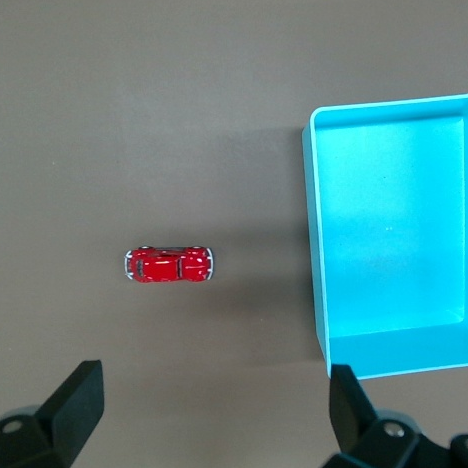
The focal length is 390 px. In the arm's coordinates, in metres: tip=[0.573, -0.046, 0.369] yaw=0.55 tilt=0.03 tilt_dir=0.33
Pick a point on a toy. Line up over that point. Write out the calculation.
Toy: pixel (170, 265)
Where the gripper would land: (226, 242)
Error right in the picture: about -0.071 m
Error up in the picture: about -0.022 m
Picture right, in the arm's axes = (cos(yaw), sin(yaw)) = (cos(0.55), sin(0.55)) = (0.853, 0.523)
Picture up, in the arm's axes = (-sin(yaw), cos(yaw)) = (-0.523, 0.853)
Move = error right * picture right + error up * picture up = -0.071 * (0.853, 0.523) + (-0.022) * (-0.523, 0.853) = (-0.049, -0.056) m
Goal = tip + move = (0.573, -0.046) + (-0.049, -0.056) = (0.524, -0.102) m
Distance to move = sqrt((-0.049)^2 + (-0.056)^2) = 0.074 m
Lined up already (within 0.02 m)? 0.074 >= 0.02, so no
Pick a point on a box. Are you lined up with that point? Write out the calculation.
Box: pixel (423, 349)
Where the gripper would land: (226, 242)
Error right in the picture: about 0.256 m
Error up in the picture: about -0.136 m
Picture right, in the arm's axes = (cos(yaw), sin(yaw)) = (cos(0.55), sin(0.55)) = (0.853, 0.523)
Picture up, in the arm's axes = (-sin(yaw), cos(yaw)) = (-0.523, 0.853)
Move = error right * picture right + error up * picture up = 0.256 * (0.853, 0.523) + (-0.136) * (-0.523, 0.853) = (0.289, 0.018) m
Goal = tip + move = (0.573, -0.046) + (0.289, 0.018) = (0.862, -0.028) m
Distance to move = sqrt(0.289^2 + 0.018^2) = 0.290 m
Lined up (within 0.02 m)? 0.290 >= 0.02, so no
